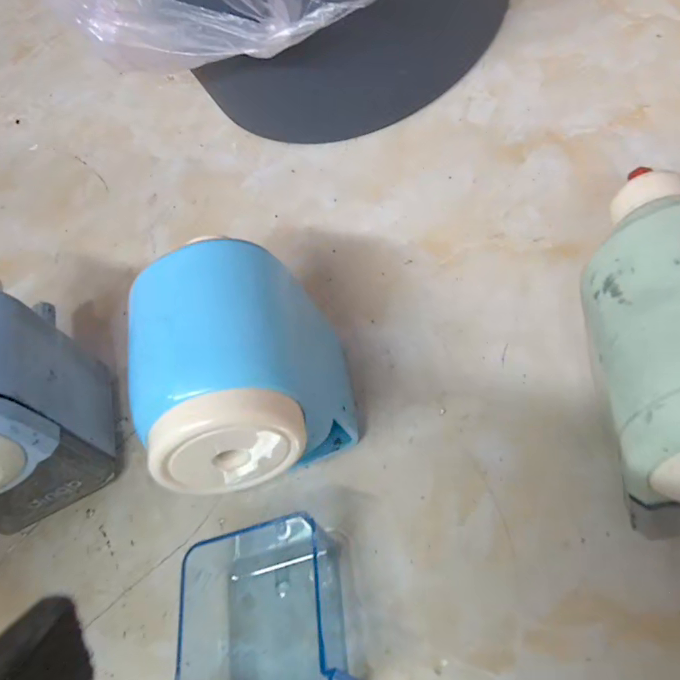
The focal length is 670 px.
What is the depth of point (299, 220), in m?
0.34
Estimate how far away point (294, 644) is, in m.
0.24
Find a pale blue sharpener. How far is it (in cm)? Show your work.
Position in the image: (238, 371)
Endpoints: (191, 243), (268, 478)
Apparent span = sqrt((268 - 191)**2 + (478 - 243)**2) = 247 px
Physical span ~ 7.9 cm
Depth = focal length * physical span / apparent span = 670 * 7.9 / 247 = 21.4 cm
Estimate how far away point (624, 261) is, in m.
0.18
